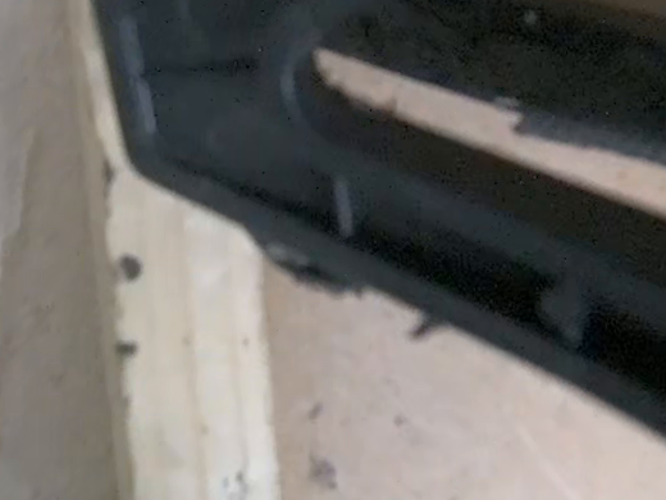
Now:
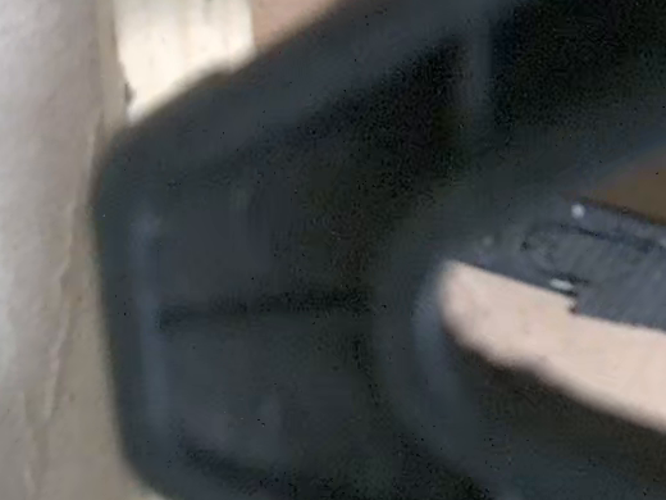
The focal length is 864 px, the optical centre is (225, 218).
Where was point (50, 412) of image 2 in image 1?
out of view
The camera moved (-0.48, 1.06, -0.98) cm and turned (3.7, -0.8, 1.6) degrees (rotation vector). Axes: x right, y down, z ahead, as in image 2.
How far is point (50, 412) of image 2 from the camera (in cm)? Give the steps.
In image 1: out of view, so can't triangulate
Depth ≈ 10.7 cm
